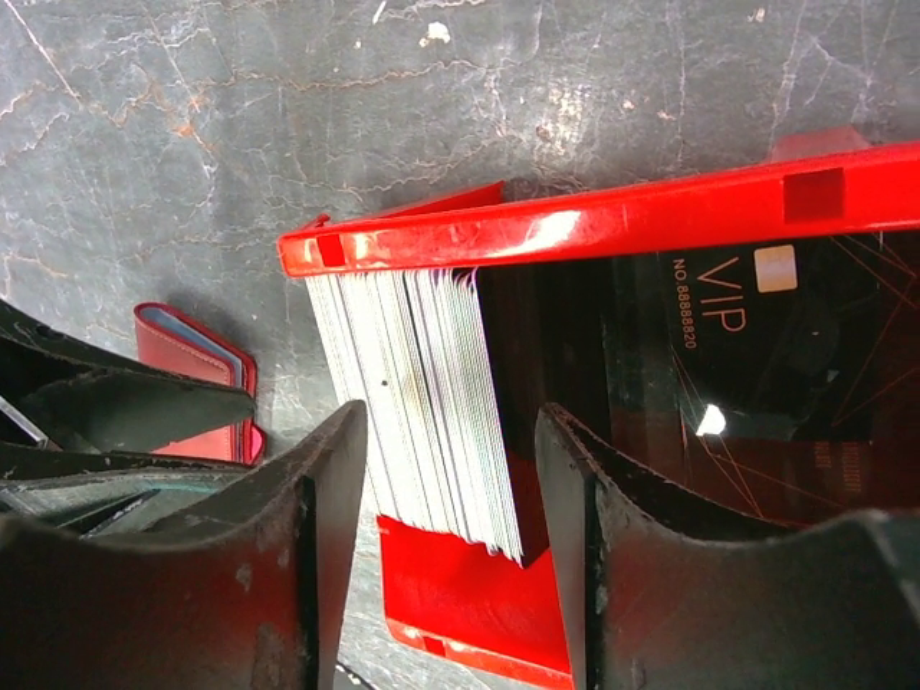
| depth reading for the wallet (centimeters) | 28.2 |
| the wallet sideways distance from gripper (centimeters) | left 13.9 |
